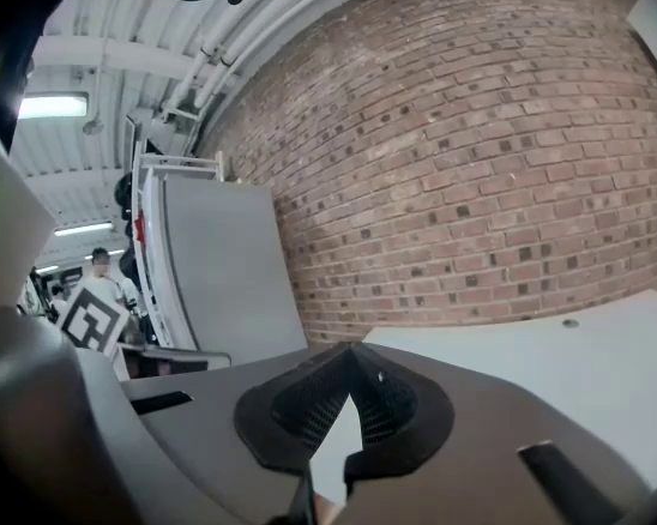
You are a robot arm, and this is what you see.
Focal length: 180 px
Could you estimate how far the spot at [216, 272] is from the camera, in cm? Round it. 64 centimetres
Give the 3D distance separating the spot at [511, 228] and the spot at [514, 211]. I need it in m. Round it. 0.05 metres
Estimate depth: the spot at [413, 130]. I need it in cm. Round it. 50 centimetres
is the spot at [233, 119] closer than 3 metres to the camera yes
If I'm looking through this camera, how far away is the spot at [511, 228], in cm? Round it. 39 centimetres
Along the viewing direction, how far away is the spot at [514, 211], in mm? 377 millimetres
